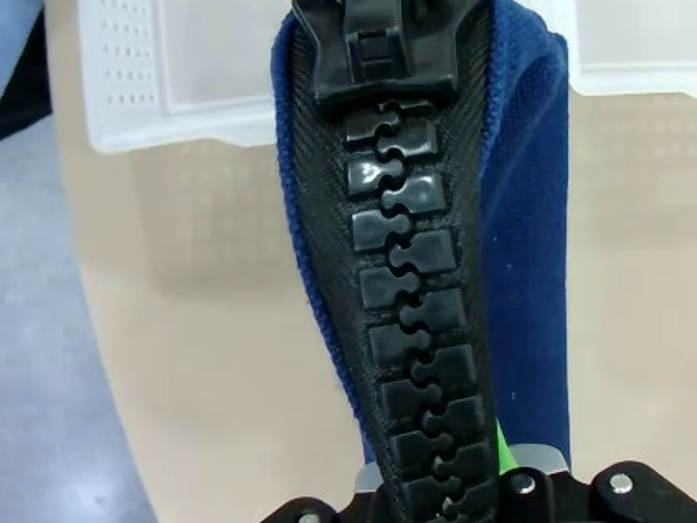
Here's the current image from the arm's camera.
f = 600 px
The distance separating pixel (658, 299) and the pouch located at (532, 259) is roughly 26 cm.
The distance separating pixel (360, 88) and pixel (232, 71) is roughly 25 cm.
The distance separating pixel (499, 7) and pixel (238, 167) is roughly 25 cm.
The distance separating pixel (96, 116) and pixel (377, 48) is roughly 21 cm.
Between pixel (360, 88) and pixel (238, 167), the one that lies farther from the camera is pixel (238, 167).
